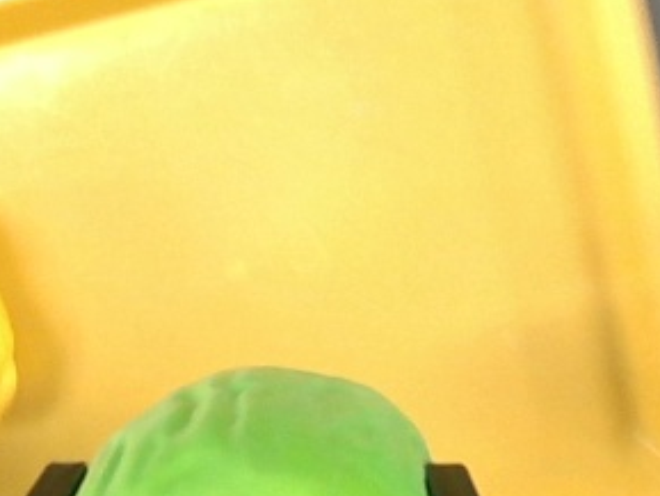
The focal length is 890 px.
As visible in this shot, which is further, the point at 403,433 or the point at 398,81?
the point at 398,81

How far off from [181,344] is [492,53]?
0.543ft

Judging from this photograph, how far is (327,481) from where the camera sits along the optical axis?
0.13 m

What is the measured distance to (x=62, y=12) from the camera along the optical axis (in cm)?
32.6

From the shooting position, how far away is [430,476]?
15.3cm

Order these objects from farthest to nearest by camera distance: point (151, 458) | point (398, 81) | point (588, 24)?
point (398, 81), point (588, 24), point (151, 458)

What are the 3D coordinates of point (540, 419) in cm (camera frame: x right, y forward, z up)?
(8.2, 35.5, -6.7)

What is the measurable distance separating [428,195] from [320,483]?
225mm

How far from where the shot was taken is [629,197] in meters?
0.32

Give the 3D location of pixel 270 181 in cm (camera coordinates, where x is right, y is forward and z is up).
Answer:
(-2.3, 34.3, 2.6)

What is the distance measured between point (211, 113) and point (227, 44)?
0.088ft

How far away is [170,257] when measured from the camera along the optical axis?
34.8 cm

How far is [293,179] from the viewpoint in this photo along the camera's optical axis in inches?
13.48

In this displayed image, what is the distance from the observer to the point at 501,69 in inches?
13.16

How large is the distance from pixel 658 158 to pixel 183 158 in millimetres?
175

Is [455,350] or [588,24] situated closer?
[588,24]

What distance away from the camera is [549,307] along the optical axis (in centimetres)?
34.8
